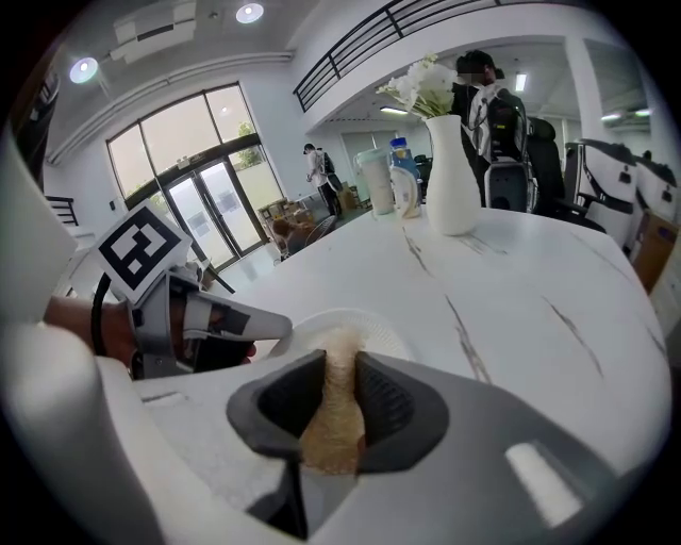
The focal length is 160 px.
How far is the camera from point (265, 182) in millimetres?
3426

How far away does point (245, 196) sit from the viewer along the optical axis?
3.269 meters

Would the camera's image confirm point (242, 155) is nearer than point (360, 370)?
No

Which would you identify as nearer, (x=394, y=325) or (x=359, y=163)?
(x=394, y=325)

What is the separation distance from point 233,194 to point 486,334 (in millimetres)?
4461

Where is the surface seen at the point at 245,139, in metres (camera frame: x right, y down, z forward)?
(-2.279, -3.106, 2.786)

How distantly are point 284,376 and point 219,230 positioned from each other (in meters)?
4.320

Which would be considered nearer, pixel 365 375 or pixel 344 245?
pixel 365 375

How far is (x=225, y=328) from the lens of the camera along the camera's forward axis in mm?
112

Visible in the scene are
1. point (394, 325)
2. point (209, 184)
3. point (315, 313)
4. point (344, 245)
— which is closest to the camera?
point (394, 325)

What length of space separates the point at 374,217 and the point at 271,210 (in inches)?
105.23

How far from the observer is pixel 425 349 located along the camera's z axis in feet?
0.416

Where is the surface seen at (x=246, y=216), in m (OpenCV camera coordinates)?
(-2.331, -1.348, 3.449)

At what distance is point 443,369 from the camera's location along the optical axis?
10.7 cm

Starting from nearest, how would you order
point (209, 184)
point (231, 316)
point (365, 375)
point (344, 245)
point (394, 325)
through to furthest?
point (365, 375)
point (231, 316)
point (394, 325)
point (344, 245)
point (209, 184)

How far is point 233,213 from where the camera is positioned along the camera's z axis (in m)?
3.262

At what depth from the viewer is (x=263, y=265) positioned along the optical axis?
2.769m

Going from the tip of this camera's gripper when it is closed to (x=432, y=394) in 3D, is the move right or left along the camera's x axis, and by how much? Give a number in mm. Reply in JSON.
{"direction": "right", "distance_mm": 45}

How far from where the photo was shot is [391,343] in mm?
137

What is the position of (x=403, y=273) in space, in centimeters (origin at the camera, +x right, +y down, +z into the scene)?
(8.9, 0.1, 22.3)

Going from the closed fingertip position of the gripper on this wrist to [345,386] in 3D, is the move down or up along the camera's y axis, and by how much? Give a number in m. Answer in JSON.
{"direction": "down", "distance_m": 0.025}

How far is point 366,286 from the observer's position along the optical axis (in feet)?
0.733

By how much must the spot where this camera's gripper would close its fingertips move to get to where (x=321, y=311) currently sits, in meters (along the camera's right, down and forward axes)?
(-0.020, 0.000, 0.105)

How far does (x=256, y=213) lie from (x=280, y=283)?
13.270 ft

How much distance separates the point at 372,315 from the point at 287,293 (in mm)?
167

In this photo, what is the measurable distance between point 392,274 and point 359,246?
12.7 centimetres

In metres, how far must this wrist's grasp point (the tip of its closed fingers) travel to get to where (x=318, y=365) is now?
0.017
